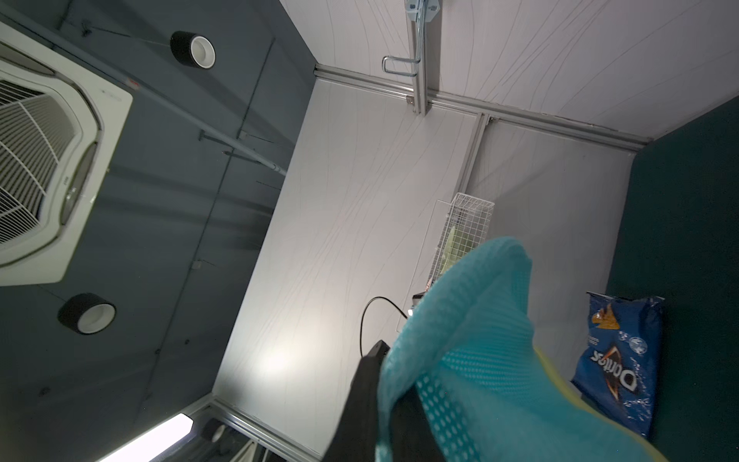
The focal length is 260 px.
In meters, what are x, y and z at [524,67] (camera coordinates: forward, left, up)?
(0.602, -0.338, 0.340)

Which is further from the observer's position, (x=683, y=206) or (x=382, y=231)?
(x=382, y=231)

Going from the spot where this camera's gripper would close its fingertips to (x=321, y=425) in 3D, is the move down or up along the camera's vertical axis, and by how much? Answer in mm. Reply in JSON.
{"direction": "down", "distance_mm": 475}

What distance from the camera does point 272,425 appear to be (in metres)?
0.747

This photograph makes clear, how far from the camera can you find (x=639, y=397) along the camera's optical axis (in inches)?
16.84

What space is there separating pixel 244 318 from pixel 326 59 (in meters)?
0.792

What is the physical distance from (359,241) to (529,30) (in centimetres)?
60.1

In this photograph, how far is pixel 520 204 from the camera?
714 mm

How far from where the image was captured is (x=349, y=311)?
75.4 cm

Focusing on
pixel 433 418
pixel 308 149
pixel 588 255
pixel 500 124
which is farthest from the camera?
pixel 308 149

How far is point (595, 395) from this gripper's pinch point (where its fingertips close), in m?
0.621

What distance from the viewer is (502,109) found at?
73.6 cm

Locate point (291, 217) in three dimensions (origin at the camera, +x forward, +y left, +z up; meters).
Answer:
(0.816, 0.273, 0.022)

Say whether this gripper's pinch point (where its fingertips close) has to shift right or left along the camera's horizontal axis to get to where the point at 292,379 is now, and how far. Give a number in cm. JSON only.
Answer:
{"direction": "left", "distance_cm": 25.3}

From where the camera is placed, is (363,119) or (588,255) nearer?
(588,255)

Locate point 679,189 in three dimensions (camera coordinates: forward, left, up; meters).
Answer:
(0.492, -0.573, 0.062)

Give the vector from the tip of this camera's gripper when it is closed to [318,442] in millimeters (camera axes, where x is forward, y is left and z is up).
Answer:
(626, 169, -514)

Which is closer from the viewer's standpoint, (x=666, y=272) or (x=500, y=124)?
(x=666, y=272)

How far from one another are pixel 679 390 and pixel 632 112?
0.538m

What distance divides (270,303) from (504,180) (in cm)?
76.8

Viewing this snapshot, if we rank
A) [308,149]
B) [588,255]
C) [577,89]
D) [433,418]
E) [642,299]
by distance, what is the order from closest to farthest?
[433,418] < [642,299] < [577,89] < [588,255] < [308,149]

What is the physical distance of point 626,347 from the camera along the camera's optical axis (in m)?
0.461

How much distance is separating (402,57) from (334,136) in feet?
0.947

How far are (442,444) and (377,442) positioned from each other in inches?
1.03

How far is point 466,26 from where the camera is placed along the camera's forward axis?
1.825 ft

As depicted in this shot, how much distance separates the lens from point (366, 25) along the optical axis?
0.624 m

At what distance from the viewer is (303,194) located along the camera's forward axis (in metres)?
0.819
